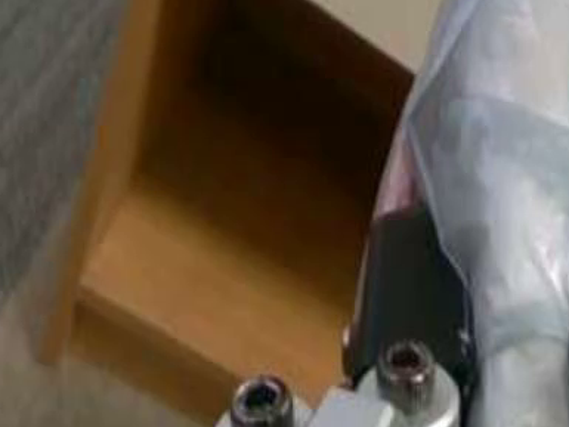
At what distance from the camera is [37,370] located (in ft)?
1.67

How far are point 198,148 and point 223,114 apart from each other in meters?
0.04

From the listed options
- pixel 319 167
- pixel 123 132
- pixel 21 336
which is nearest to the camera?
pixel 123 132

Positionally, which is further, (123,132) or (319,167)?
(319,167)

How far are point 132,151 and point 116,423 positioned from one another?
0.14 meters

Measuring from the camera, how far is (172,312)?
0.49 meters

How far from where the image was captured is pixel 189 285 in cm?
50.3

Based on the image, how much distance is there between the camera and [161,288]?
49.3cm

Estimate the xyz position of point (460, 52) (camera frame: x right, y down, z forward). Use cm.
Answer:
(2.6, -1.8, 10.4)

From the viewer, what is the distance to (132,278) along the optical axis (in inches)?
19.21

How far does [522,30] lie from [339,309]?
1.494ft

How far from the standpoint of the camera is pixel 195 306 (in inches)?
19.59

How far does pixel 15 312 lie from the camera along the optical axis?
0.53 metres

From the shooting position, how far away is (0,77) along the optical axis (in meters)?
0.64

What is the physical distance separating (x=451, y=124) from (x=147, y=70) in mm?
323

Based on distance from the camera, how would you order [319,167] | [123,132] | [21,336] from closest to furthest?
[123,132], [21,336], [319,167]

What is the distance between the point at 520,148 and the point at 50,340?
44.8 cm

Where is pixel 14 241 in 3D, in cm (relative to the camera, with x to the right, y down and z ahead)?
(-18.6, 1.4, 55.6)

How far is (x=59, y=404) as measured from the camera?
500mm

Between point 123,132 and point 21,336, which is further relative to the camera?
point 21,336

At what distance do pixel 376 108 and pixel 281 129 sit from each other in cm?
11.9

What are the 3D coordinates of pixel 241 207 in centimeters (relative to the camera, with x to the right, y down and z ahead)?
(-3.0, -0.4, 56.1)
